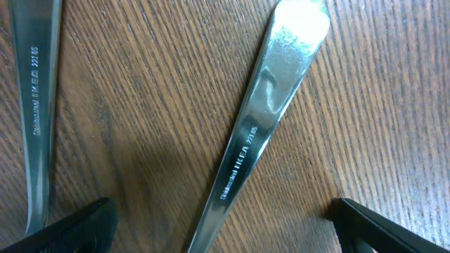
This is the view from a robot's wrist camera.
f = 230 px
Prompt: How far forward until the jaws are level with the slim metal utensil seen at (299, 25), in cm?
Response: 0.9 centimeters

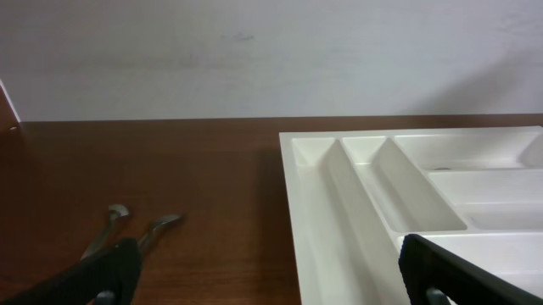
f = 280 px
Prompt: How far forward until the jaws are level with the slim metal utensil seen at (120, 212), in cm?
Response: 21.1 centimeters

